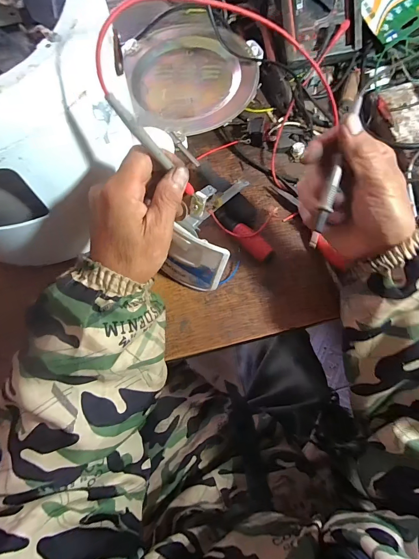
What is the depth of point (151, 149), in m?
0.262
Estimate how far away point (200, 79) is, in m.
0.459
